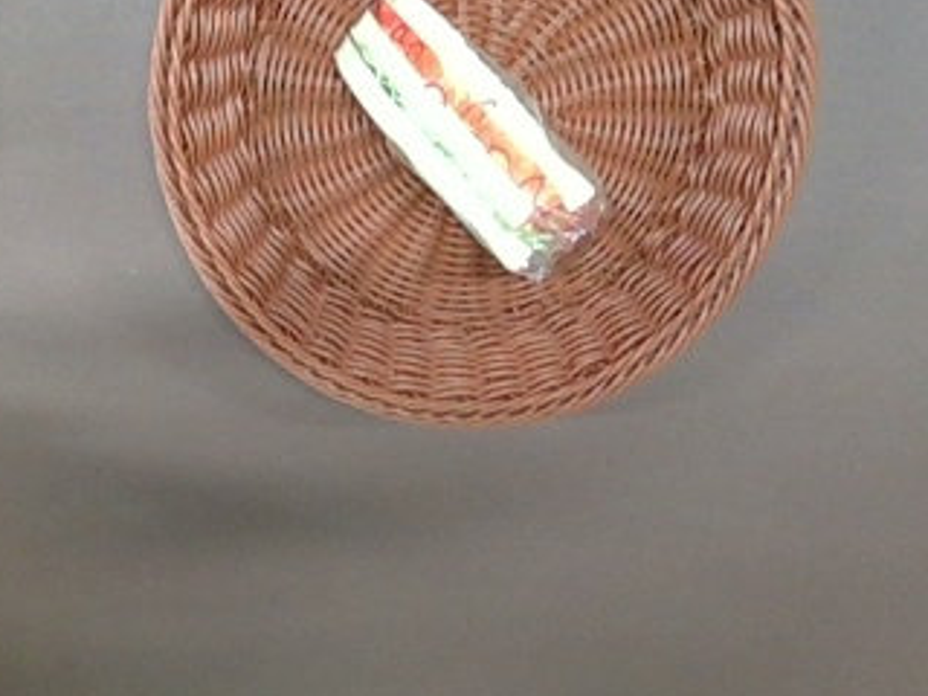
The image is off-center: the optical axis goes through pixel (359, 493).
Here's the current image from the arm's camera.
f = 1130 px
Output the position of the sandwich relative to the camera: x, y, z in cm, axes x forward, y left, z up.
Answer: 46.5, -4.3, 15.2
